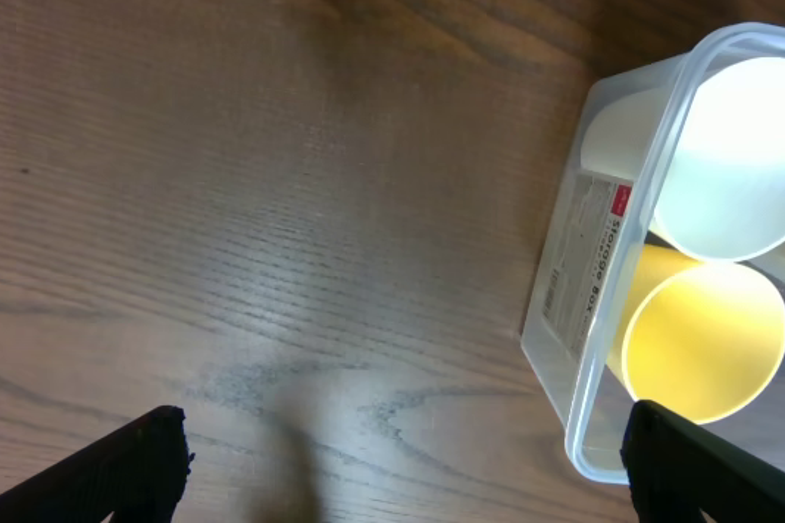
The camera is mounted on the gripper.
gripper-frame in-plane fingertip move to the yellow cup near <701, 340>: right: 15 cm, down: 7 cm
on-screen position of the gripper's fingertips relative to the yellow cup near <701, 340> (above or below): below
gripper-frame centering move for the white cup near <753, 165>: right: 14 cm, up: 2 cm
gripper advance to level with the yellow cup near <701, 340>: 12 cm
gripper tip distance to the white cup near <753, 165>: 19 cm
